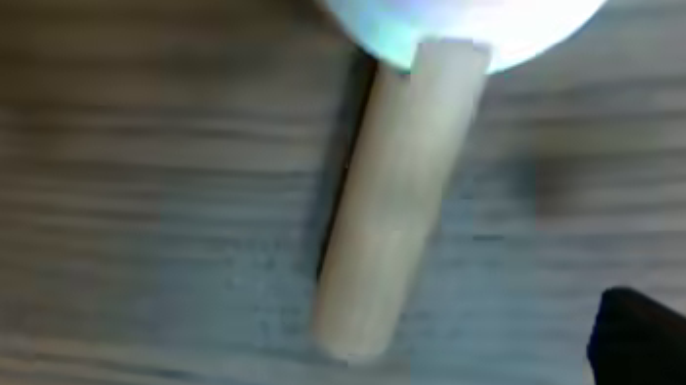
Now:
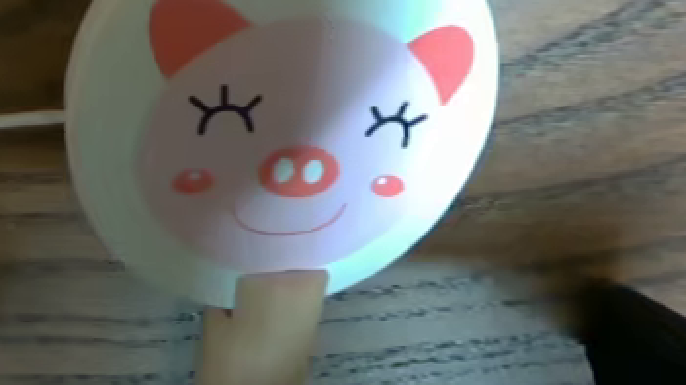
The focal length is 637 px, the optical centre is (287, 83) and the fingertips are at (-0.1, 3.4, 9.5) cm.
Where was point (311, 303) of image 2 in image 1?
[475, 78]
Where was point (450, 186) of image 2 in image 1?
out of view
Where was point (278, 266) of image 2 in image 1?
[453, 33]
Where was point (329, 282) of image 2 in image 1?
[491, 60]
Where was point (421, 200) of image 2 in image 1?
out of view
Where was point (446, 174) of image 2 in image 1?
out of view
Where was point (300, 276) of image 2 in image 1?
[470, 46]
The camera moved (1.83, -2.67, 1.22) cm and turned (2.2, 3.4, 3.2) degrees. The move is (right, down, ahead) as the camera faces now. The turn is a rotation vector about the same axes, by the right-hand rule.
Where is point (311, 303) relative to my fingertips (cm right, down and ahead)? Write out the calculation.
In image 1: (475, 78)
Lens distortion: small
With the camera's turn undone = (475, 78) rotated by (-2.2, -3.4, -3.2) degrees = (435, 93)
Shift in y = 93 − 303 = -210 px
Pixels from centre = 93 − 83 = 10 px
Depth = (focal length × move down − pixels from centre × move ahead) / shift = (637 × (-2.67) − 10 × 1.22) / (-210) = (-1700.79 − 12.2) / (-210) = -1712.99 / (-210) = 8.2 cm
Right of the camera = (x − centre x) × depth / focal length = (311 − 287) × 8.2 / 637 = 0.3 cm
Down from the camera = (y − centre y) × depth / focal length = (303 − 83) × 8.2 / 637 = 2.8 cm
Offset = (right, down, depth) − fingertips = (0.3, 2.8, 8.2) − (-0.1, 3.4, 9.5) = (0.4, -0.6, -1.3) cm
Is that point where the fingertips would close? maybe
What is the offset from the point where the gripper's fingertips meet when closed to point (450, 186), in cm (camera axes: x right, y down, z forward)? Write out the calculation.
In image 1: out of view, so can't triangulate
Estimated depth ≈ 7.7 cm
Right of the camera = (x − centre x) × depth / focal length = (450 − 287) × 7.7 / 637 = 2.0 cm
Down from the camera = (y − centre y) × depth / focal length = (186 − 83) × 7.7 / 637 = 1.2 cm
Offset = (right, down, depth) − fingertips = (2.0, 1.2, 7.7) − (-0.1, 3.4, 9.5) = (2.1, -2.2, -1.8) cm
Is that point where the fingertips would close? no
